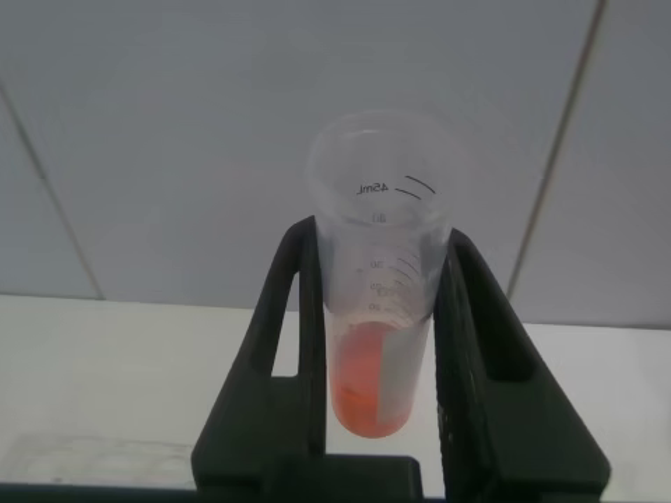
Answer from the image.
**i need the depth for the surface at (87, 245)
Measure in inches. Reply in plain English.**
Seen from the camera, the surface at (87, 245) lies at a depth of 16.5 in.

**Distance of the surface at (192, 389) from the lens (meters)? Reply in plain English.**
Along the camera's viewing axis, the surface at (192, 389) is 0.384 m out.

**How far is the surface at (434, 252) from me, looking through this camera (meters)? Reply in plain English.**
In this image, the depth of the surface at (434, 252) is roughly 0.105 m.

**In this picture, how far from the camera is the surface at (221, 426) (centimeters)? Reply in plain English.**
In this image, the depth of the surface at (221, 426) is roughly 7.2 cm.

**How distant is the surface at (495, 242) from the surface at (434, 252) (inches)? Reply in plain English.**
The direct distance between the surface at (434, 252) and the surface at (495, 242) works out to 11.7 in.

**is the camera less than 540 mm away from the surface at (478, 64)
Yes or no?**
Yes.

